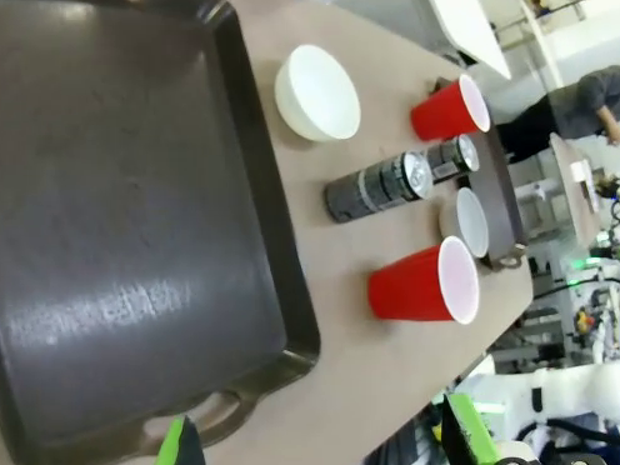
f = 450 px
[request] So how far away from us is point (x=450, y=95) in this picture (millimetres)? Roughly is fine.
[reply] 615 millimetres.
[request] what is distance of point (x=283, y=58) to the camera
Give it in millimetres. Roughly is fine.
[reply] 500 millimetres.
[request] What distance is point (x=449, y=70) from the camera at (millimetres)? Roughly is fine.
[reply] 874 millimetres.
